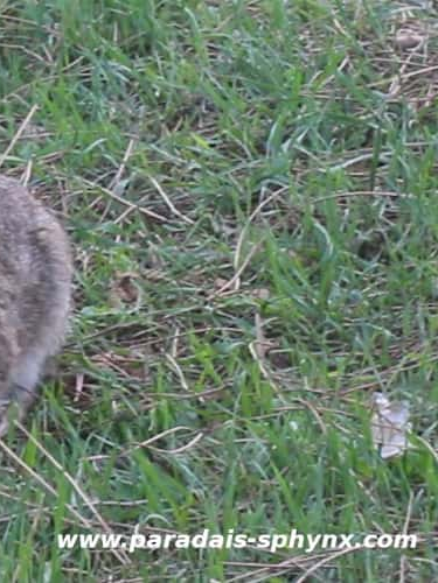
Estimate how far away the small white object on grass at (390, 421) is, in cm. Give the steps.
Edges: (388, 397), (382, 457)
True span ~ 14.4 cm
Apparent span = sqrt((388 - 382)**2 + (457 - 397)**2) = 60 px
Focal length ~ 2040 px
Depth = focal length * true span / apparent span = 2040 * 14.4 / 60 = 489.6 cm
